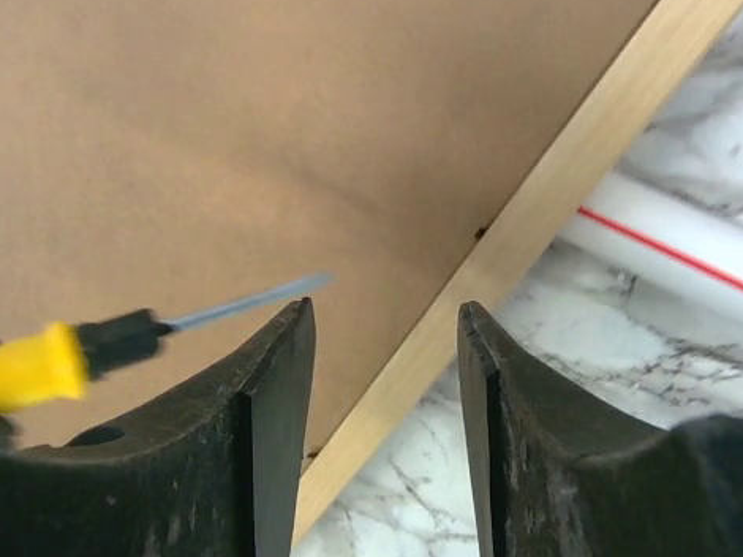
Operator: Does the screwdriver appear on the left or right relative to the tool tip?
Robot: left
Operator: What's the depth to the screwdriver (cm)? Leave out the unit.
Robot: 13.0
